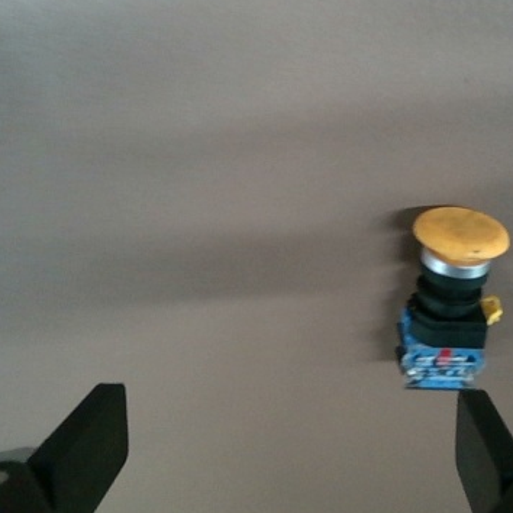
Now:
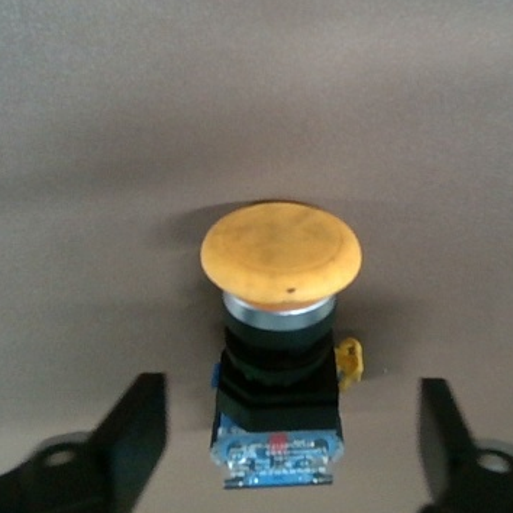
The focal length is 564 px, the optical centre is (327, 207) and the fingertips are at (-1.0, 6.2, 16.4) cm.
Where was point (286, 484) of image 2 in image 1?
[444, 388]
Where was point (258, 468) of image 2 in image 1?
[429, 374]
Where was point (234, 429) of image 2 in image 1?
[418, 344]
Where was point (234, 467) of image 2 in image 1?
[415, 372]
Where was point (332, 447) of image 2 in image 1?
[478, 362]
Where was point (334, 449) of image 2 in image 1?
[479, 364]
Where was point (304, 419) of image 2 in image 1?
[464, 340]
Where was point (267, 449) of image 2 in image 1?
[437, 361]
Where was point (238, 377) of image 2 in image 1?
[424, 310]
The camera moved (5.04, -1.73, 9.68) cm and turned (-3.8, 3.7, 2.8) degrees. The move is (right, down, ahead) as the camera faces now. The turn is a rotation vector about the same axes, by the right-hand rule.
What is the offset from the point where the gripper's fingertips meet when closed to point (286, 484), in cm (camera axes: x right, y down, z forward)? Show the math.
Match in image 1: (444, 388)
Lens distortion: small
Corrected for the turn = (444, 388) rotated by (3.8, -3.7, -2.8) degrees = (412, 341)
Shift in y = 341 − 484 = -143 px
Pixels from centre = 341 − 207 = 134 px
Depth = (focal length × move down − pixels from centre × move ahead) ÷ shift = (564 × (-1.73) − 134 × 9.68) ÷ (-143) = (-975.72 − 1297.12) ÷ (-143) = -2272.84 ÷ (-143) = 15.9 cm
Right of the camera = (x − centre x) × depth ÷ focal length = (286 − 327) × 15.9 ÷ 564 = -1.2 cm
Down from the camera = (y − centre y) × depth ÷ focal length = (484 − 207) × 15.9 ÷ 564 = 7.8 cm
From the fingertips = (right, down, depth) − fingertips = (-1.2, 7.8, 15.9) − (-1.0, 6.2, 16.4) = (-0.2, 1.6, -0.5) cm
Between the fingers? maybe
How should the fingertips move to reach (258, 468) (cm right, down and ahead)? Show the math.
Match in image 1: (429, 374)
Lens distortion: small
Corrected for the turn = (429, 374) rotated by (3.8, -3.7, -2.8) degrees = (397, 328)
Shift in y = 328 − 468 = -140 px
Pixels from centre = 328 − 207 = 121 px
Depth = (focal length × move down − pixels from centre × move ahead) ÷ shift = (564 × (-1.73) − 121 × 9.68) ÷ (-140) = (-975.72 − 1171.28) ÷ (-140) = -2147 ÷ (-140) = 15.3 cm
Right of the camera = (x − centre x) × depth ÷ focal length = (258 − 327) × 15.3 ÷ 564 = -1.9 cm
Down from the camera = (y − centre y) × depth ÷ focal length = (468 − 207) × 15.3 ÷ 564 = 7.1 cm
From the fingertips = (right, down, depth) − fingertips = (-1.9, 7.1, 15.3) − (-1.0, 6.2, 16.4) = (-0.9, 0.9, -1.1) cm
Between the fingers? yes
